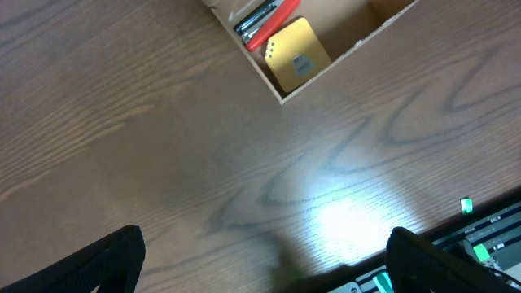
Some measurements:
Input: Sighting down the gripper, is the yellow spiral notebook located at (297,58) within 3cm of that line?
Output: no
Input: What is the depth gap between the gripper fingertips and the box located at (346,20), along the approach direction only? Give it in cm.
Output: approximately 35.1cm
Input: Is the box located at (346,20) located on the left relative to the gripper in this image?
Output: no
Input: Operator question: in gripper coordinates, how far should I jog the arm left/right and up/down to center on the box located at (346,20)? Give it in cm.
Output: 12.1cm right, 6.9cm up
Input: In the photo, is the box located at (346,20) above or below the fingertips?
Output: above
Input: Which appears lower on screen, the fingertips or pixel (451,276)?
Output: pixel (451,276)
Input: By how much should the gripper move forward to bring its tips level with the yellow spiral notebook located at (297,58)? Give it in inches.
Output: approximately 12.9in
